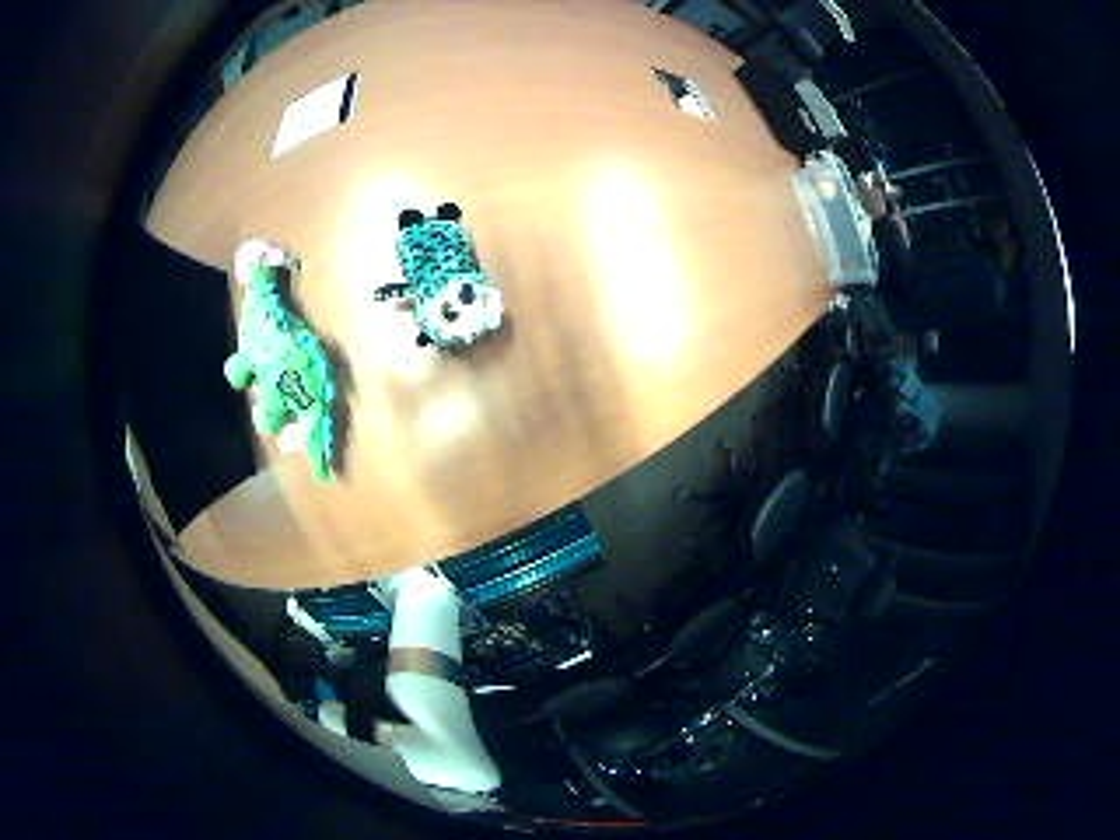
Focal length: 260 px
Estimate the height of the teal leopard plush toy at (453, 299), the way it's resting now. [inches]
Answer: about 3.0 inches
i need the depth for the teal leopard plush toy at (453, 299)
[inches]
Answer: about 8.1 inches
